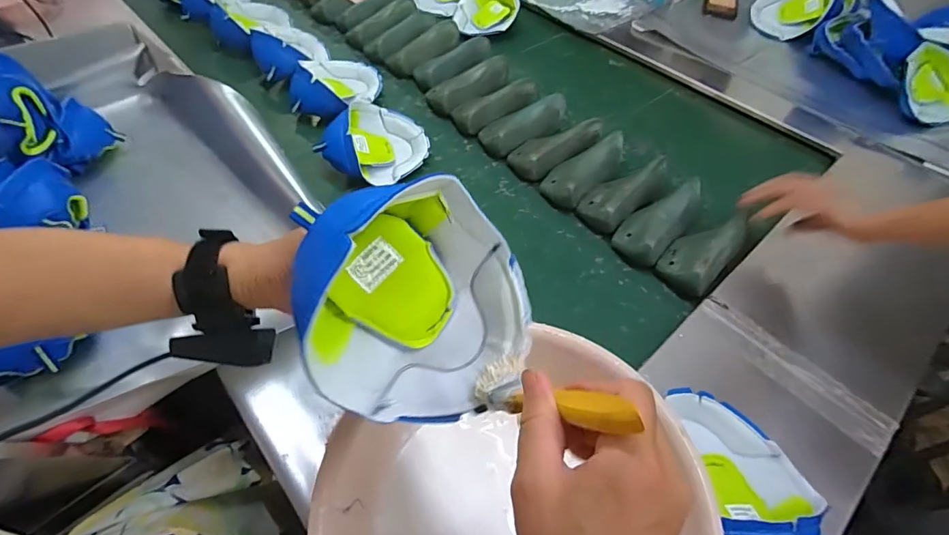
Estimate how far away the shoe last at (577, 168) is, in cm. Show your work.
Endpoints: (543, 196), (622, 133)
Physical span ≈ 17.5 cm
Apparent span = √((622 - 543)² + (196 - 133)²) = 101 px
Focal length ≈ 460 px
Distance from the camera = focal length × physical span / apparent span = 460 × 17.5 / 101 = 79.7 cm
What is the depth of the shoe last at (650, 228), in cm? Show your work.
Endpoints: (699, 178), (624, 257)
Physical span ≈ 17.1 cm
Apparent span = √((699 - 624)² + (257 - 178)²) = 109 px
Distance from the camera = focal length × physical span / apparent span = 460 × 17.1 / 109 = 72.2 cm
